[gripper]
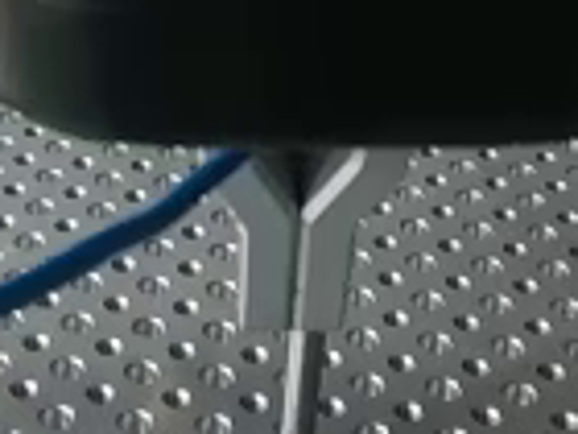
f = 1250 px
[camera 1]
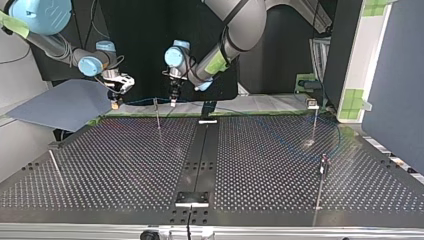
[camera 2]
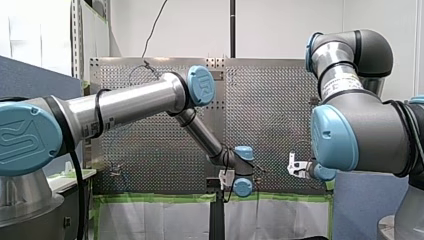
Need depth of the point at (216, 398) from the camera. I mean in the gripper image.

323 mm

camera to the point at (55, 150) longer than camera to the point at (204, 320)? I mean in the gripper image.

yes

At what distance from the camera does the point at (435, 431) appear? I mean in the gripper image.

320 mm

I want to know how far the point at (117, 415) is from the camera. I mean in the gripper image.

316 mm

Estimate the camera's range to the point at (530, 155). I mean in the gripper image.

448 mm

